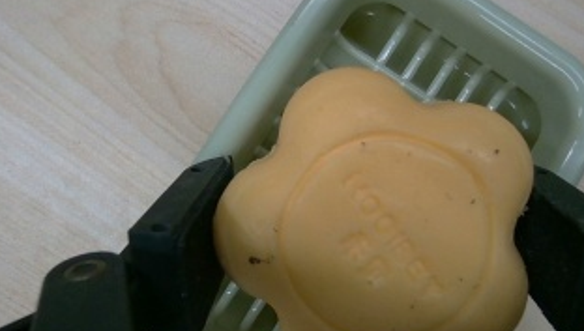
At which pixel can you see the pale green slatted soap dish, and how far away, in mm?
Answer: (493, 55), 110 millimetres
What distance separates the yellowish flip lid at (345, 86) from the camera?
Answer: No yellowish flip lid in view, so I can't say.
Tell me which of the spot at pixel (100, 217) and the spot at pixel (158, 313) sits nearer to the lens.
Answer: the spot at pixel (158, 313)
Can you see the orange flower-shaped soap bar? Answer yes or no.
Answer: yes
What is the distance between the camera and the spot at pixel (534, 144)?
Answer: around 115 millimetres
